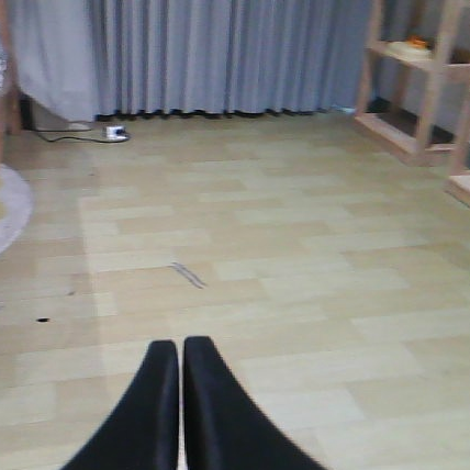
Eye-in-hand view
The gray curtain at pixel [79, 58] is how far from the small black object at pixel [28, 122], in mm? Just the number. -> 468
